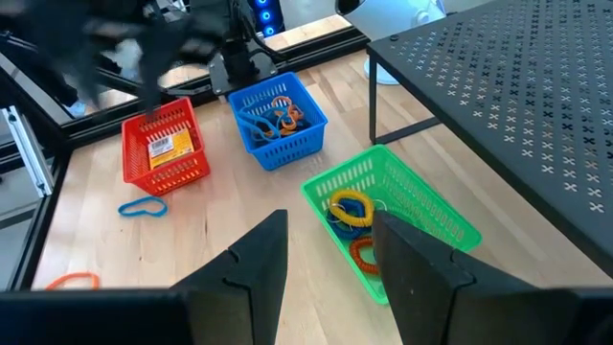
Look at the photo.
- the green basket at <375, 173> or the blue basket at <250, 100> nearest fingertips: The green basket
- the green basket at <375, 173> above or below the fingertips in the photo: Above
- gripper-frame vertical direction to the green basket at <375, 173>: Down
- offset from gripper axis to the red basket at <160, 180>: Left 8.5 inches; down 4.4 inches
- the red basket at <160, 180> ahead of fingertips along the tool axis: 12.1 inches
